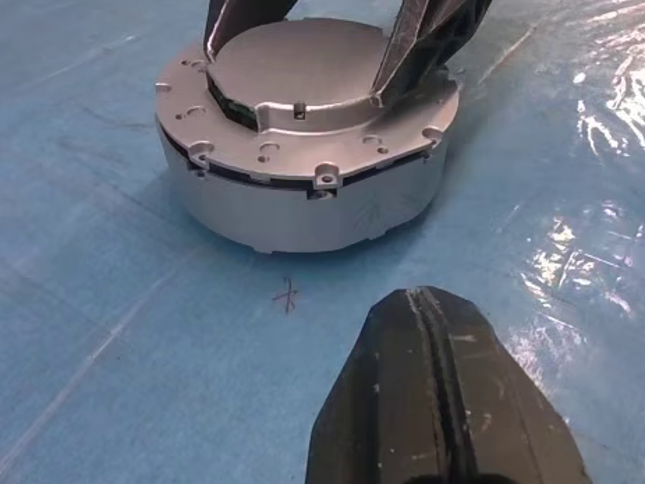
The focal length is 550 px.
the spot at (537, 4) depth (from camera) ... 29 cm
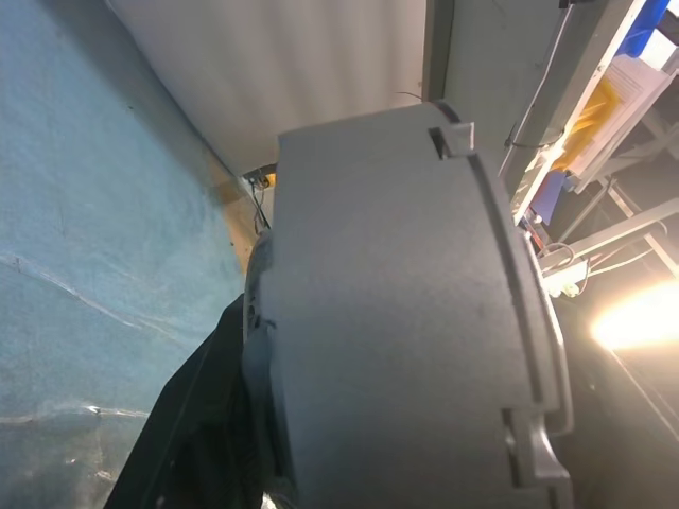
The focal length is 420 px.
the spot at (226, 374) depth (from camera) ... 7 cm
